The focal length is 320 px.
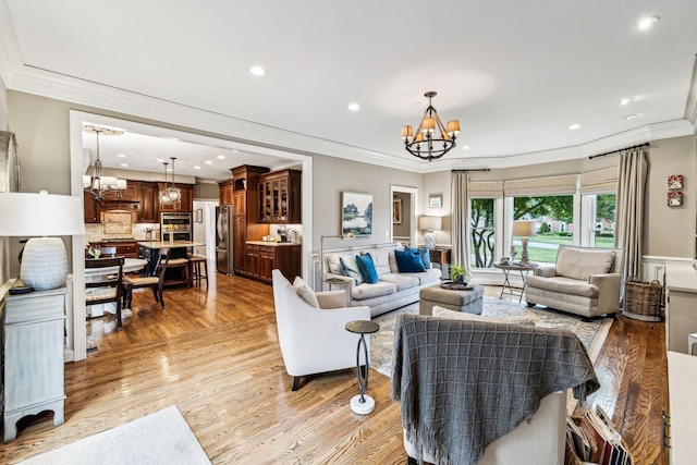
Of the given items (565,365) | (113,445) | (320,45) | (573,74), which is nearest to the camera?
(565,365)

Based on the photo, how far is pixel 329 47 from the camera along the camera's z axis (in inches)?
99.0

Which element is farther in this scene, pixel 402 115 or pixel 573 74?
pixel 402 115

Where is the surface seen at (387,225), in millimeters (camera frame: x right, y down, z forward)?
(826, -140, 6746)

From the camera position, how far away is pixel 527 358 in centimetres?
136

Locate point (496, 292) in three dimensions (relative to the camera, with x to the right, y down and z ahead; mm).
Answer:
(2870, 1165, 6145)

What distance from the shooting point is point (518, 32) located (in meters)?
2.31

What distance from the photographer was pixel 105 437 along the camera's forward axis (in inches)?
80.5

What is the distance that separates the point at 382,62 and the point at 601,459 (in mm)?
2995

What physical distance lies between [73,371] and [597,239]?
25.2ft

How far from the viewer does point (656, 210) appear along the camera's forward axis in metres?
4.68

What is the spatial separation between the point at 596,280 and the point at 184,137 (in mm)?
5804

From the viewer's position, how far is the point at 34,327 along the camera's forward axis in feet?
6.96

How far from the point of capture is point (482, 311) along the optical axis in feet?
15.6

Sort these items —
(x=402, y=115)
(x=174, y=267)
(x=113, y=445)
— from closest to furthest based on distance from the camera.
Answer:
(x=113, y=445), (x=402, y=115), (x=174, y=267)

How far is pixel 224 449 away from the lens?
195 centimetres

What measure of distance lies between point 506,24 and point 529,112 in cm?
216

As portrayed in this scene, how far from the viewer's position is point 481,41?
2.43 m

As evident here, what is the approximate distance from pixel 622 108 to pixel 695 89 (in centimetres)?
65

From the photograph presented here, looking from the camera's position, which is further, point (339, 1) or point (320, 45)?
point (320, 45)

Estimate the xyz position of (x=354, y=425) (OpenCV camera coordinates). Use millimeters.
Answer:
(41, 1332, 2184)

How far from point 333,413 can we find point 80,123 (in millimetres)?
3633

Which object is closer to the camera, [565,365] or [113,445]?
[565,365]
